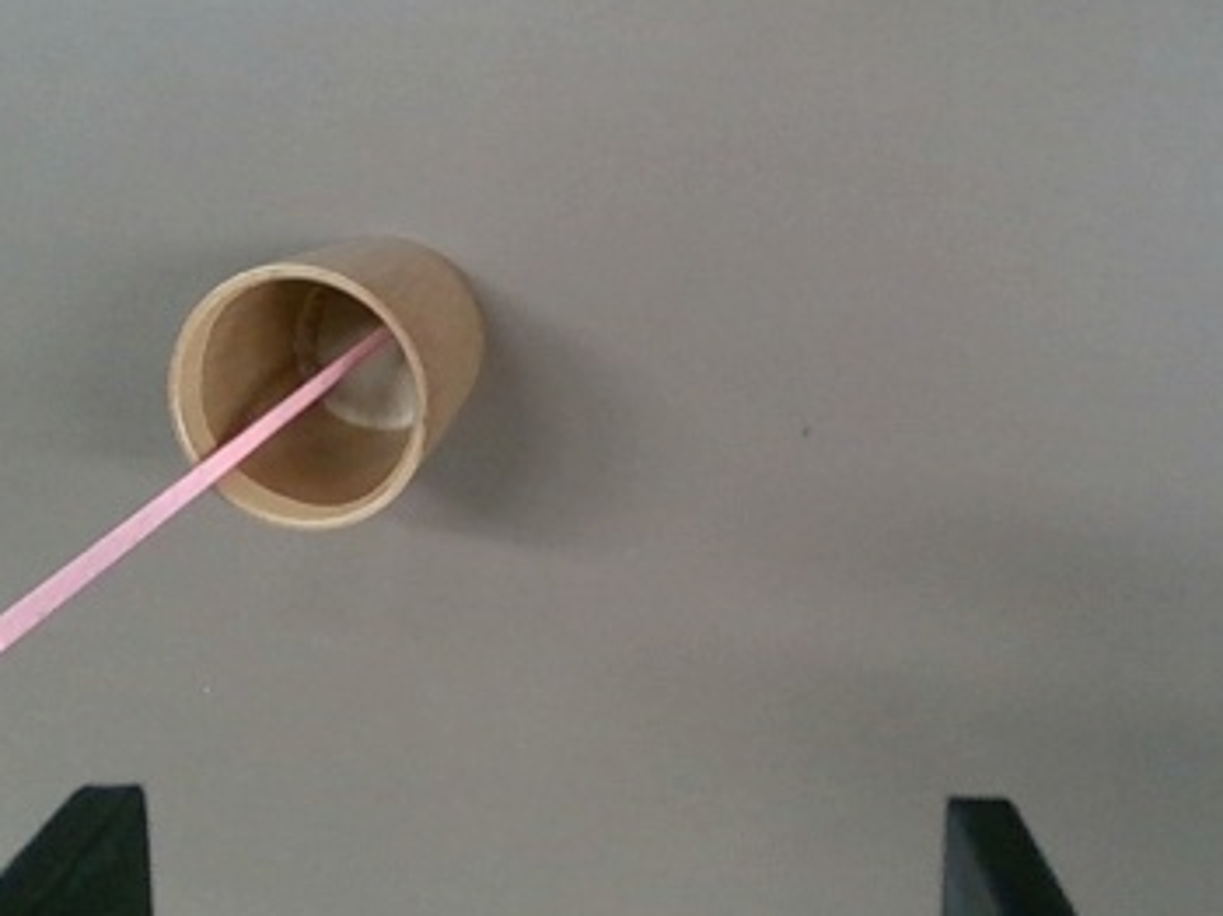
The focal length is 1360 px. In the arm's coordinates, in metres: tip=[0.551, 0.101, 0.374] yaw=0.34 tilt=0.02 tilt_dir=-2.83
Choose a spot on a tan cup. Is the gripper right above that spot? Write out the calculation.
Tan cup: pixel (438, 330)
Where the gripper would land: (629, 375)
Error right in the picture: about -0.061 m
Error up in the picture: about 0.028 m
Picture right, in the arm's axes = (cos(yaw), sin(yaw)) = (cos(0.34), sin(0.34)) = (0.943, 0.333)
Picture up, in the arm's axes = (-sin(yaw), cos(yaw)) = (-0.333, 0.943)
Move = error right * picture right + error up * picture up = -0.061 * (0.943, 0.333) + 0.028 * (-0.333, 0.943) = (-0.067, 0.006) m
Goal = tip + move = (0.551, 0.101) + (-0.067, 0.006) = (0.484, 0.107) m
Distance to move = sqrt((-0.067)^2 + 0.006^2) = 0.067 m
Lined up (within 0.02 m)? 0.067 >= 0.02, so no
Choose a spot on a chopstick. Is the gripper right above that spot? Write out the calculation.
Chopstick: pixel (179, 498)
Where the gripper would land: (629, 375)
Error right in the picture: about -0.132 m
Error up in the picture: about -0.015 m
Picture right, in the arm's axes = (cos(yaw), sin(yaw)) = (cos(0.34), sin(0.34)) = (0.943, 0.333)
Picture up, in the arm's axes = (-sin(yaw), cos(yaw)) = (-0.333, 0.943)
Move = error right * picture right + error up * picture up = -0.132 * (0.943, 0.333) + (-0.015) * (-0.333, 0.943) = (-0.119, -0.058) m
Goal = tip + move = (0.551, 0.101) + (-0.119, -0.058) = (0.432, 0.043) m
Distance to move = sqrt((-0.119)^2 + (-0.058)^2) = 0.132 m
Lined up (within 0.02 m)? 0.132 >= 0.02, so no
